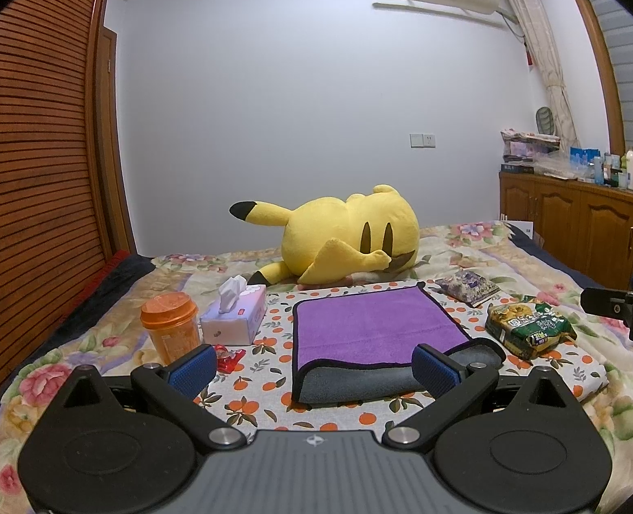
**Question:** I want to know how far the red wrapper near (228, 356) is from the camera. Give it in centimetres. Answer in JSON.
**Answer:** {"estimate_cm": 46.0}

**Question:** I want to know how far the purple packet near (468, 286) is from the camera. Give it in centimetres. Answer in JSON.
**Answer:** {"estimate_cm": 60.1}

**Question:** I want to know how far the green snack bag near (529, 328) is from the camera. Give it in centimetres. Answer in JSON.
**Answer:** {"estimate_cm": 39.0}

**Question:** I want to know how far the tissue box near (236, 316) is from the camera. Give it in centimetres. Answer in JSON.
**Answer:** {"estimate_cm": 50.6}

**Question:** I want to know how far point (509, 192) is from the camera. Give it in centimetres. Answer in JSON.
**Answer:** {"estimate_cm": 174.6}

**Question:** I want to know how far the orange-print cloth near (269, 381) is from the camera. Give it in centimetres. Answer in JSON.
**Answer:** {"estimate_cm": 41.3}

